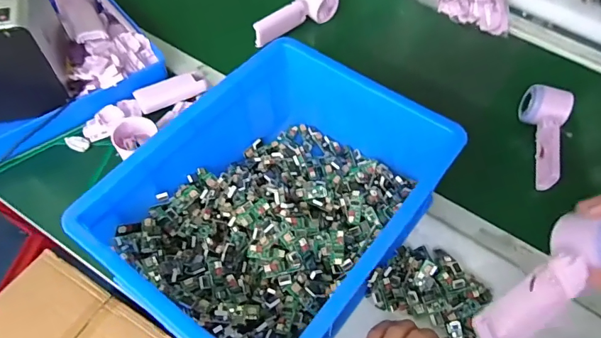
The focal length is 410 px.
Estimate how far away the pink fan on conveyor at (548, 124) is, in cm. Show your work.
Endpoints: (554, 87), (535, 188)
Real size ≈ 15.1 cm
Size in pixels = √((554 − 535)² + (188 − 87)²) = 103 px
Distance from the camera = focal length × real size ÷ size in pixels = 410 × 15.1 ÷ 103 = 60.1 cm
